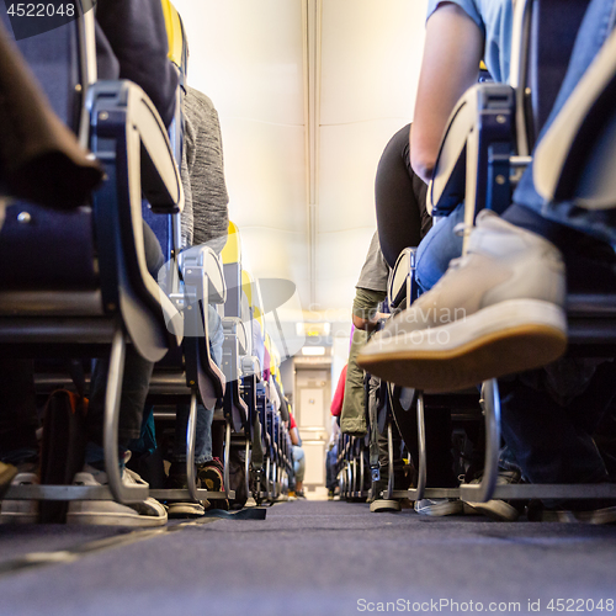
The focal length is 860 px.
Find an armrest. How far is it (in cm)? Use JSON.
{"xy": [126, 219], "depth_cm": 121.4}
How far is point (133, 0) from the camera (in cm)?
134.2
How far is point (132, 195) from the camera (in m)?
1.211
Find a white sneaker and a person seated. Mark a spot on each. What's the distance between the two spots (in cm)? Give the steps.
White sneaker: at (478, 316), depth ~ 107.5 cm
Person seated: at (196, 234), depth ~ 213.3 cm
Difference in the image plane ~ 52.8 cm
Depth difference = 213.3 - 107.5 = 105.8 cm
Distance = sqrt(difference in the image plane**2 + depth difference**2) = sqrt(52.8**2 + 105.8**2) = 118.2 cm
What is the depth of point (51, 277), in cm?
120.6
